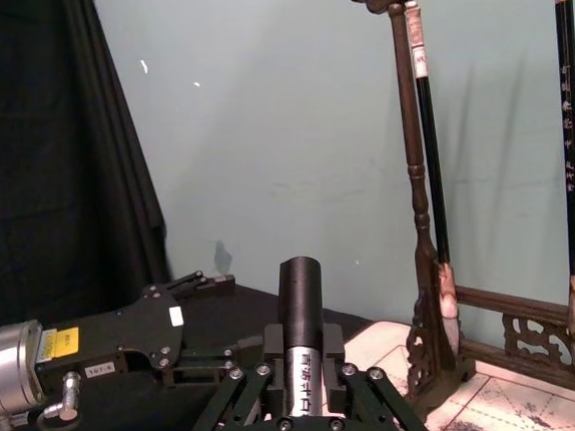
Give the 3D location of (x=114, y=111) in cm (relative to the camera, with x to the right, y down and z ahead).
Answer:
(-36.9, -22.1, 83.2)

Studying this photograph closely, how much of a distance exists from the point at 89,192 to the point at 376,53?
67.4cm

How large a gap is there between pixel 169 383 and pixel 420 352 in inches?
7.63

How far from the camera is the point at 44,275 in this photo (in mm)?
759

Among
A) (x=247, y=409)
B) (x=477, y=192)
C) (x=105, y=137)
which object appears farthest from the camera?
(x=105, y=137)

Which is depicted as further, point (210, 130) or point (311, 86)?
point (210, 130)

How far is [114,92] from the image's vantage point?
840 millimetres

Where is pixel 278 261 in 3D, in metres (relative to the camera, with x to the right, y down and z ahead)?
(-0.014, 0.072, 0.627)

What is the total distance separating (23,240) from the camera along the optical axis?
2.413ft

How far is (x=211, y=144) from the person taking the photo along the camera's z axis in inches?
26.69

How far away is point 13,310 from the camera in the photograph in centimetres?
71.8

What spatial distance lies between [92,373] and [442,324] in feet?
0.837

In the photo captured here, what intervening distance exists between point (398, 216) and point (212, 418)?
1.188 feet

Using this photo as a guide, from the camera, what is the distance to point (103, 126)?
814 millimetres

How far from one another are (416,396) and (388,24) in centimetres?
35.3

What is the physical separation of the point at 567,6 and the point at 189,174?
2.122ft

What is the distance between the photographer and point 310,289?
0.560ft

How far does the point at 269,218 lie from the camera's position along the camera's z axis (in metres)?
0.617

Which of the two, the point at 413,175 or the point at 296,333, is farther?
the point at 413,175

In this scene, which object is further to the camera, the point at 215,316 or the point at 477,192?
the point at 215,316

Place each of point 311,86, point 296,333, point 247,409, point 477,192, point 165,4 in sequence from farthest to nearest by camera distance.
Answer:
point 165,4 > point 311,86 > point 477,192 > point 296,333 > point 247,409

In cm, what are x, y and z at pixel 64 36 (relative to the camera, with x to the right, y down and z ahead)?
(-46.7, -37.5, 81.1)

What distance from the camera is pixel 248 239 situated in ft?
2.204
